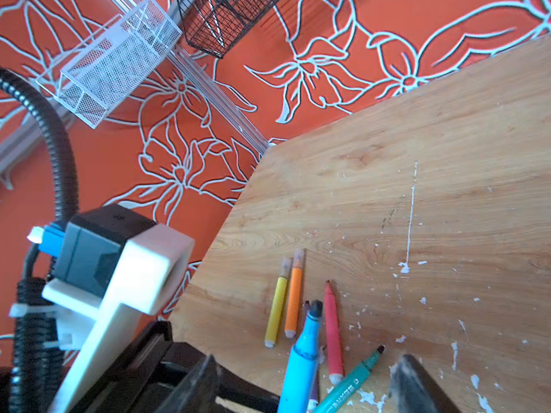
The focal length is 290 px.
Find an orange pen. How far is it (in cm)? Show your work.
Location: (295, 288)
Edges: (290, 337), (300, 249)
Size in pixels = sqrt((300 - 290)^2 + (337 - 249)^2) = 89 px
Physical size: about 13.8 cm
Distance = focal length * physical size / size in pixels = 290 * 13.8 / 89 = 45.0 cm
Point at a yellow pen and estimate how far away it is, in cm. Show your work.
Location: (272, 329)
Edges: (269, 347), (287, 257)
Size in pixels = sqrt((287 - 269)^2 + (347 - 257)^2) = 92 px
Physical size: about 14.2 cm
Distance = focal length * physical size / size in pixels = 290 * 14.2 / 92 = 44.8 cm
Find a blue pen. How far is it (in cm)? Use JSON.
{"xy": [303, 361], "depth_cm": 13.9}
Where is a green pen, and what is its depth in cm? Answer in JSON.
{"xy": [340, 394], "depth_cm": 28.8}
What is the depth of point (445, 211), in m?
0.348
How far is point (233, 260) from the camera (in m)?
0.627
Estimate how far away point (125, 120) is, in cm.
69.2
